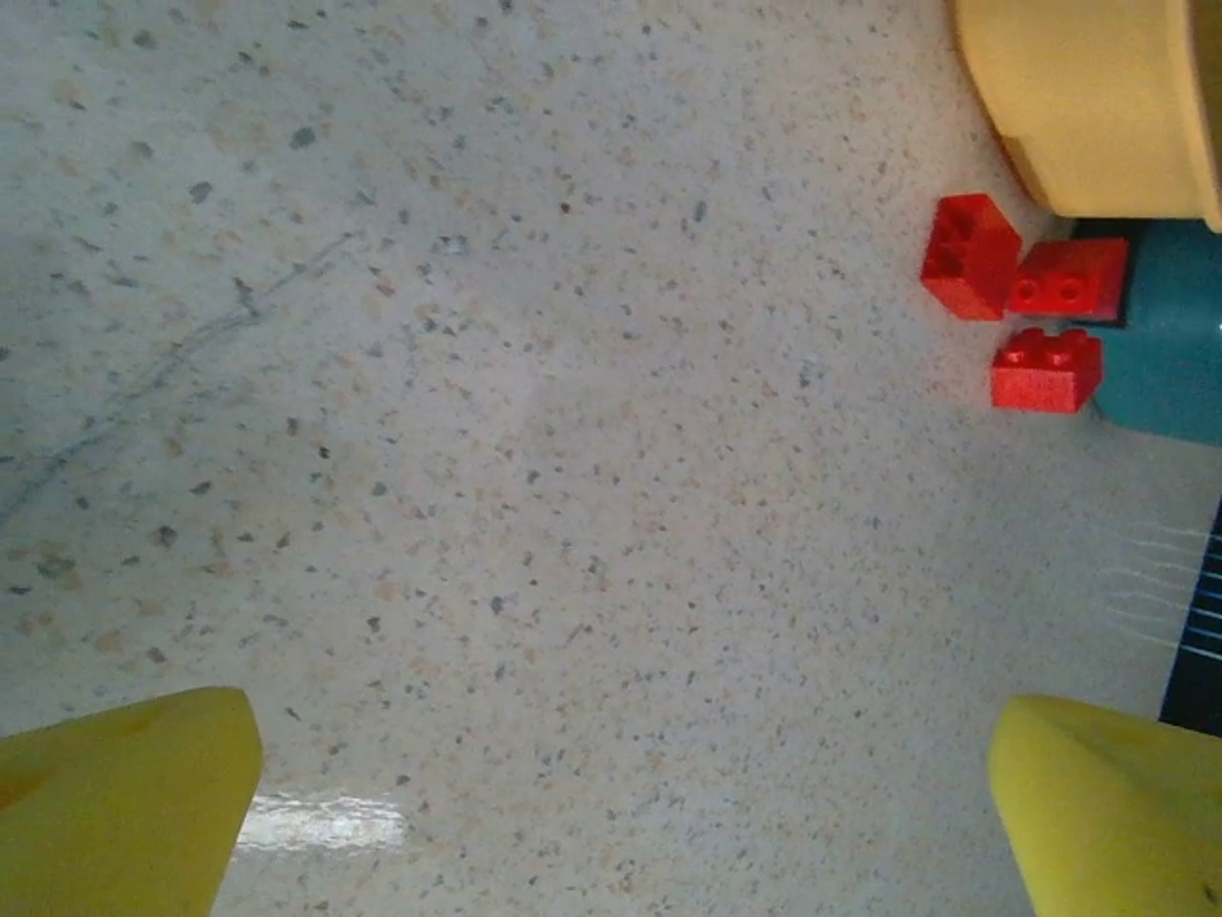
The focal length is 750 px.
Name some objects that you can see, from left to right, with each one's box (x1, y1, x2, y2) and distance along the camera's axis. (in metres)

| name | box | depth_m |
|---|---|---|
| red toy brick | [920, 193, 1022, 321] | 0.246 |
| yellow plastic bowl | [955, 0, 1222, 233] | 0.228 |
| red toy brick | [991, 329, 1102, 413] | 0.291 |
| red toy brick | [1010, 239, 1128, 321] | 0.285 |
| teal plastic container | [1075, 220, 1222, 447] | 0.315 |
| black slotted object | [1159, 502, 1222, 737] | 0.675 |

